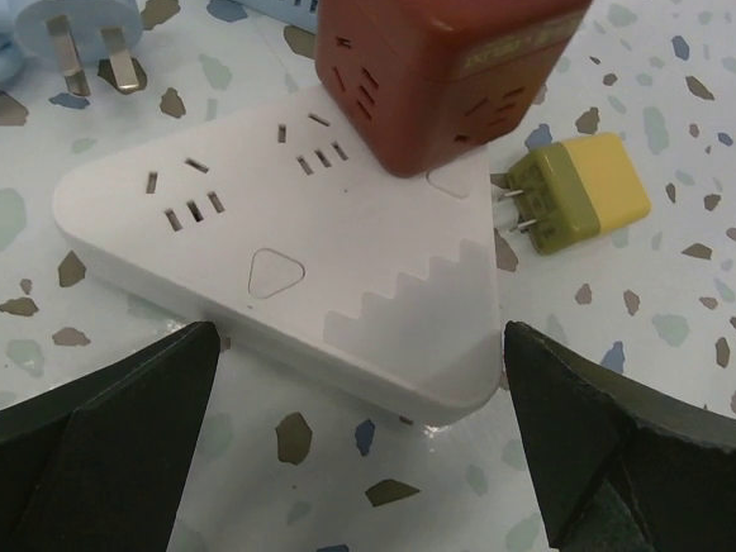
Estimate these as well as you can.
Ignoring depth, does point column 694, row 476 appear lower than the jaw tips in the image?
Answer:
yes
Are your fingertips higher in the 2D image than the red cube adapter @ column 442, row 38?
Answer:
no
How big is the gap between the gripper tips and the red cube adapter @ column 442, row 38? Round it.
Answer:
3 inches
